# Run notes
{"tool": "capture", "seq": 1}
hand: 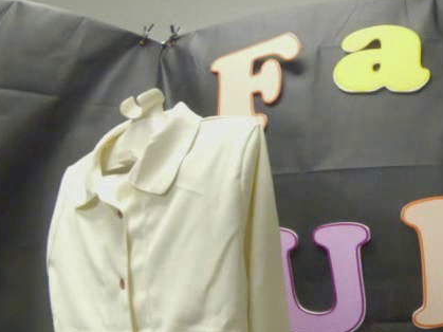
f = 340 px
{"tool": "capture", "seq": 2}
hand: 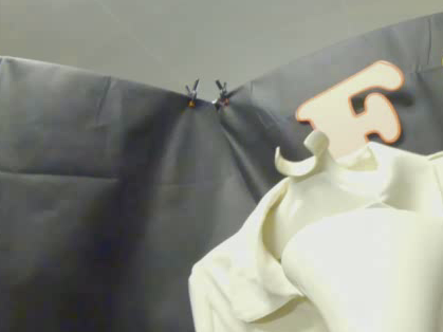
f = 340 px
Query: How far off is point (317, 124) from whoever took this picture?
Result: 86.8 cm
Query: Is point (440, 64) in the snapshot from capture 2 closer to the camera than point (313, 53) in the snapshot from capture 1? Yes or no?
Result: yes
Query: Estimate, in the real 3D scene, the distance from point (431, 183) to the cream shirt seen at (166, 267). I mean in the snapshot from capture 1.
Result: 59.1 cm
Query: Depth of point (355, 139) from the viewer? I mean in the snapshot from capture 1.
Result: 75.9 cm
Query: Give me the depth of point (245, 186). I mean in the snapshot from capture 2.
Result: 95.1 cm
